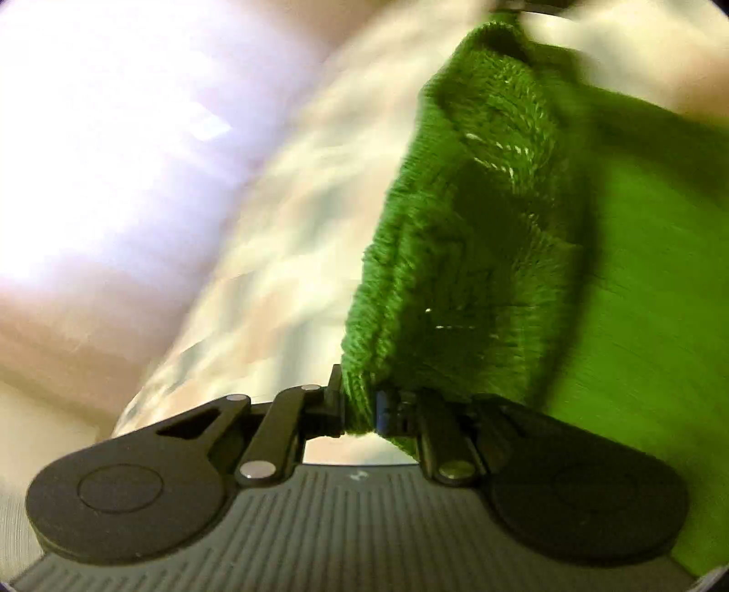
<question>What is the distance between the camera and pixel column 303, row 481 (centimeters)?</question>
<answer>Close to 6.2 centimeters.</answer>
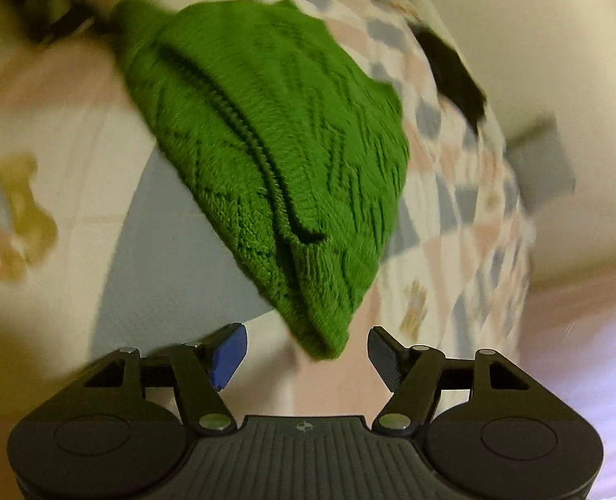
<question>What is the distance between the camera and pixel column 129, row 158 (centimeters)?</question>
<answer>Close to 12.8 centimeters.</answer>
